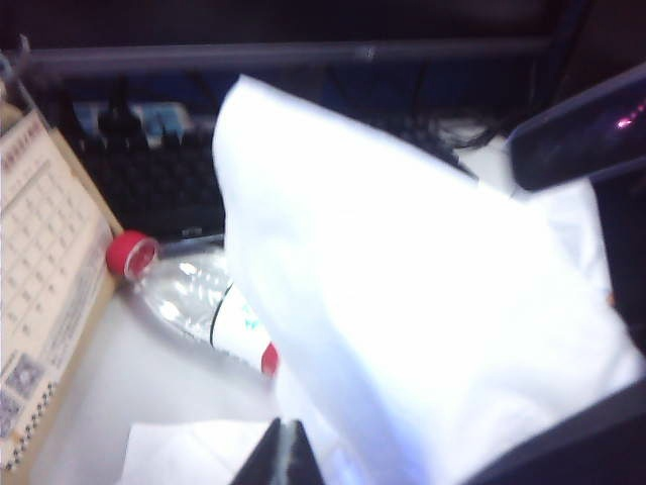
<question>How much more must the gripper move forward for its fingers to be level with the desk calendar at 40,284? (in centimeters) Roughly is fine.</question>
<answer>about 15 centimeters</answer>
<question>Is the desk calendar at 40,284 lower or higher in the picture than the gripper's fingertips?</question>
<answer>higher</answer>
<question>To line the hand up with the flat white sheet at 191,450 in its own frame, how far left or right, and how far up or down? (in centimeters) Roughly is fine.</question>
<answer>left: 7 centimeters, down: 15 centimeters</answer>
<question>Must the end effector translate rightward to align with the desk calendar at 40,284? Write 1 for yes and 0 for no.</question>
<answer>0</answer>
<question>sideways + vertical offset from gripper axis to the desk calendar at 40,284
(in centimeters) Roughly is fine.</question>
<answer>left: 15 centimeters, down: 6 centimeters</answer>
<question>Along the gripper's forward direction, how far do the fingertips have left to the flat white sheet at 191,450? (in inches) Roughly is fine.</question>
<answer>about 4 inches</answer>
